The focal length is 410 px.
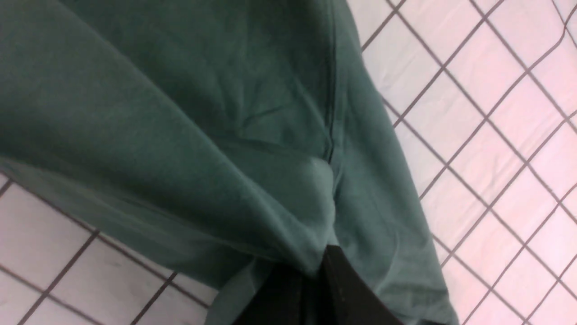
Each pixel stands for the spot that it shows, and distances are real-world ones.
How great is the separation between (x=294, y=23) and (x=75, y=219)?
0.16 m

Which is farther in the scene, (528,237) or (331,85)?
(528,237)

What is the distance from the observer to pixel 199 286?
9.72 inches

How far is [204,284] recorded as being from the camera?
0.810 ft

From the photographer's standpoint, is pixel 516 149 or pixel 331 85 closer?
pixel 331 85

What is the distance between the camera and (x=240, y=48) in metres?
0.22

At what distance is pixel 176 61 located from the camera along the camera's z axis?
20.7 cm

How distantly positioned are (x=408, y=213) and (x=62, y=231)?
20.2 cm

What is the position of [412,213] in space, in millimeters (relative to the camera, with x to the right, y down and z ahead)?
(75, 28, 266)

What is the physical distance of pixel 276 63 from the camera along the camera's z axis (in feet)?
0.73

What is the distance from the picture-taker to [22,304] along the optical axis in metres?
0.22

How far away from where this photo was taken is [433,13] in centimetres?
25.8

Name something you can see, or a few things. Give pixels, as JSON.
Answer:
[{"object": "fabric", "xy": [180, 112]}]

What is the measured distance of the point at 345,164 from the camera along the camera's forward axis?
0.25 meters

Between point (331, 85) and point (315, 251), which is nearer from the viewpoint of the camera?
point (315, 251)

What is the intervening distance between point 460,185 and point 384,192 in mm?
67

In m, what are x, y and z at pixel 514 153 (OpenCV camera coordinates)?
(0.158, -0.012, 0.298)

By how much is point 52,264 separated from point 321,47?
0.618ft
